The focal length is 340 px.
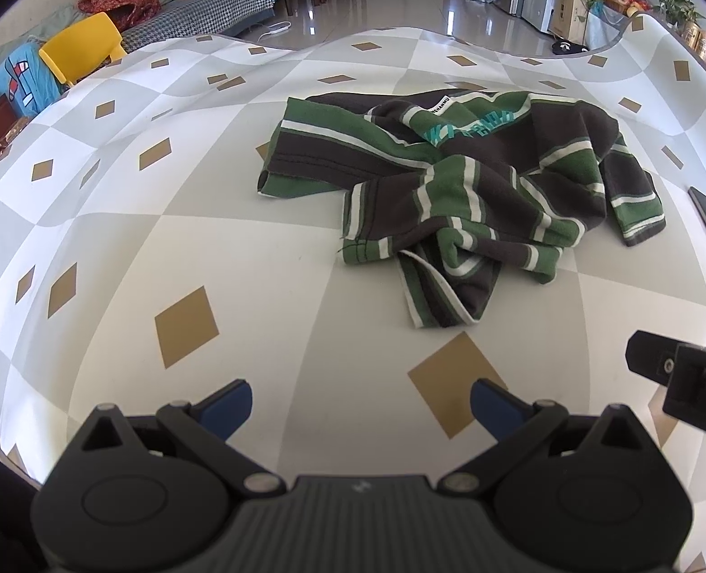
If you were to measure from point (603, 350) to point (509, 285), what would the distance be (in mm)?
81

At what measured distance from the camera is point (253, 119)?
0.34 m

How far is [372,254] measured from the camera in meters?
0.20

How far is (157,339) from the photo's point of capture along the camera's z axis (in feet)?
0.65

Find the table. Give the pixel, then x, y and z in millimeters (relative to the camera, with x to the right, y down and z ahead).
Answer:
(273, 246), at (-56, -28, 232)

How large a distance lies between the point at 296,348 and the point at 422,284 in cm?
8.2

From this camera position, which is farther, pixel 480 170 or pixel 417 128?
pixel 417 128

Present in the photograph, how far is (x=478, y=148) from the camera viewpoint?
208 mm

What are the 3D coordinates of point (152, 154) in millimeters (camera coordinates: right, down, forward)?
(-239, -161, 328)

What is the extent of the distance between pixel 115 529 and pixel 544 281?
239mm

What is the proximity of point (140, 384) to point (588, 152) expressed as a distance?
337 millimetres

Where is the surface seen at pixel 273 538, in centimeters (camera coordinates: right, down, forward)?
(-1.3, 4.0, 4.2)

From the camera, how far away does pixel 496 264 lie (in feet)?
0.65

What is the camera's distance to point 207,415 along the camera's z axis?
10.1 centimetres

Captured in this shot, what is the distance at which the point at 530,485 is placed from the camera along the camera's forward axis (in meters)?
0.05

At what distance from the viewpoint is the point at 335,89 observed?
0.37 metres

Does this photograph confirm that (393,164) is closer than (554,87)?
Yes

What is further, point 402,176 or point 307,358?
point 402,176
